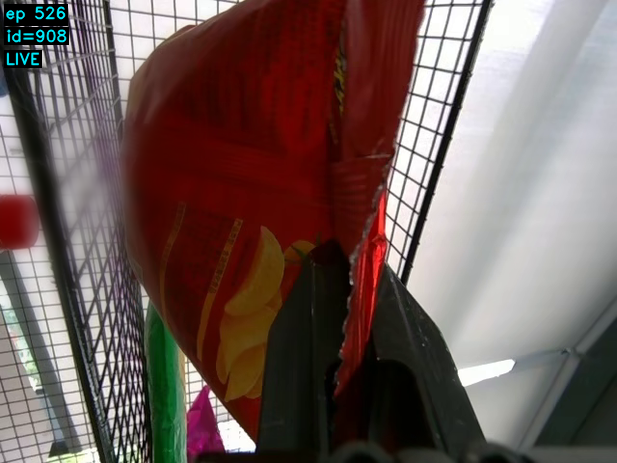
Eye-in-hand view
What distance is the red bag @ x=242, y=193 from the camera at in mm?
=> From the lens, the red bag @ x=242, y=193 is about 113 millimetres away.
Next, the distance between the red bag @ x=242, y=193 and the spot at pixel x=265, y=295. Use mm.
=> distance from the red bag @ x=242, y=193 to the spot at pixel x=265, y=295 is roughly 31 millimetres
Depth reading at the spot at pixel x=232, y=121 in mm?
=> Looking through the camera, the spot at pixel x=232, y=121 is about 111 millimetres away.
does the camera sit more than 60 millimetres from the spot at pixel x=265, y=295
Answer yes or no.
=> Yes
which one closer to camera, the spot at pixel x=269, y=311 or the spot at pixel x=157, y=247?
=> Between the spot at pixel x=157, y=247 and the spot at pixel x=269, y=311, the nearer to the camera turns out to be the spot at pixel x=269, y=311.
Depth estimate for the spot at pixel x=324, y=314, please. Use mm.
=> The camera's distance to the spot at pixel x=324, y=314 comes out to 71 millimetres.
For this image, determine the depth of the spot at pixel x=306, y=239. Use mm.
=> The spot at pixel x=306, y=239 is at a depth of 102 millimetres.
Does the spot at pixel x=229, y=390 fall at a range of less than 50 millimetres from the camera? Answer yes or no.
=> No
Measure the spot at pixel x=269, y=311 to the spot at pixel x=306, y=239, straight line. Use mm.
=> Measured in 3D, the distance from the spot at pixel x=269, y=311 to the spot at pixel x=306, y=239 is 26 millimetres.
